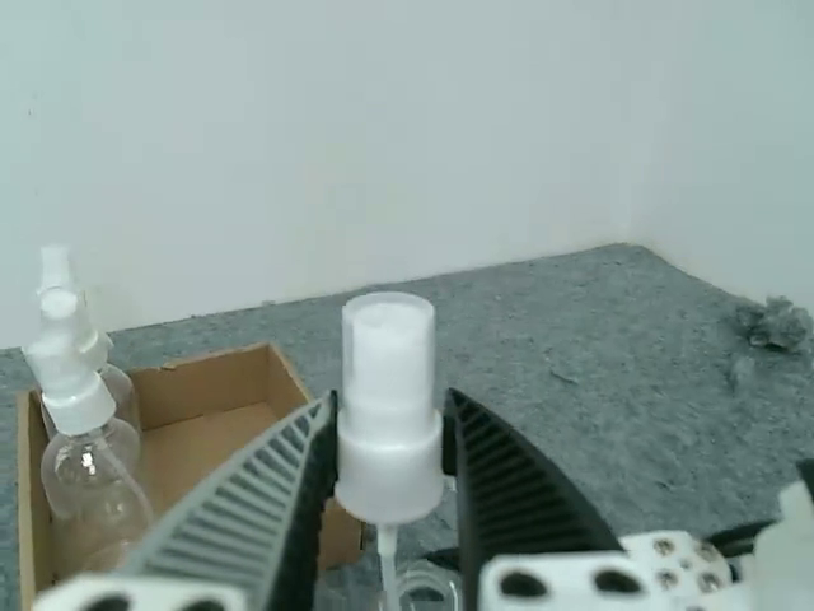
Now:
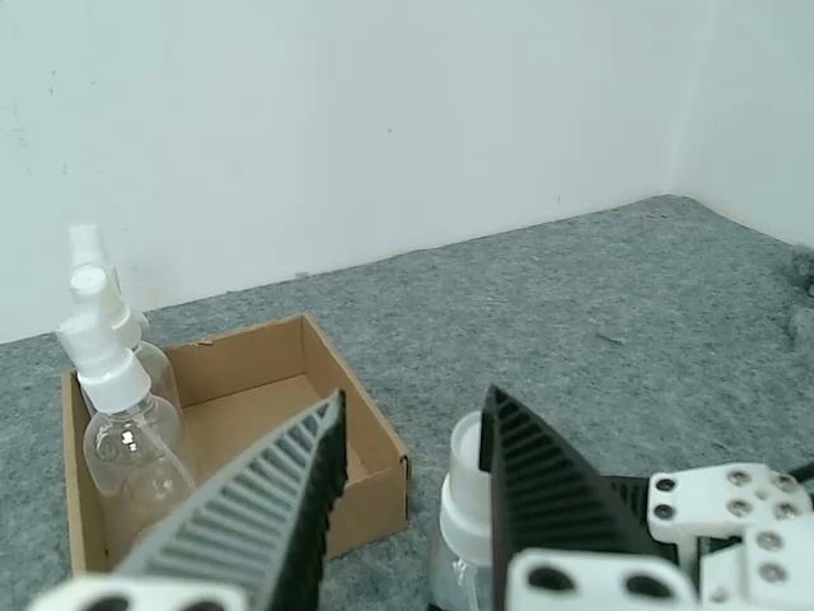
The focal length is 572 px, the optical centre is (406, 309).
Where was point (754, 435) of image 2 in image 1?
[695, 476]
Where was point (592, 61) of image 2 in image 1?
[555, 116]
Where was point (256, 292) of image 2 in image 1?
[221, 318]
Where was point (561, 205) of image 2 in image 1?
[523, 248]
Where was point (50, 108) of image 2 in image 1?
[26, 128]
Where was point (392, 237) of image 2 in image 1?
[359, 270]
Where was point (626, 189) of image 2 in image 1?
[584, 235]
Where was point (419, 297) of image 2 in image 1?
hidden
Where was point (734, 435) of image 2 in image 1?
[676, 475]
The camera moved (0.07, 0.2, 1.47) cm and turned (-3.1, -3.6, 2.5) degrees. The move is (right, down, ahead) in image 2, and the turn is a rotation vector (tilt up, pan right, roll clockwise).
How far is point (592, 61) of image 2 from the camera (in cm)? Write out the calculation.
Same point in image 1: (555, 116)
Lens distortion: small
Without the rotation = (555, 116) rotated by (3.1, 3.6, -2.5) degrees = (588, 69)
Shift in y = 69 - 61 = 8 px, too small to triangulate
Depth by eye: about 64.8 cm
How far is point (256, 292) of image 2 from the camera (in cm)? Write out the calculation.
Same point in image 1: (221, 318)
Lens distortion: small
Without the rotation = (221, 318) rotated by (3.1, 3.6, -2.5) degrees = (260, 294)
Shift in x = 260 - 256 = 4 px, too small to triangulate
Depth by eye: about 60.5 cm
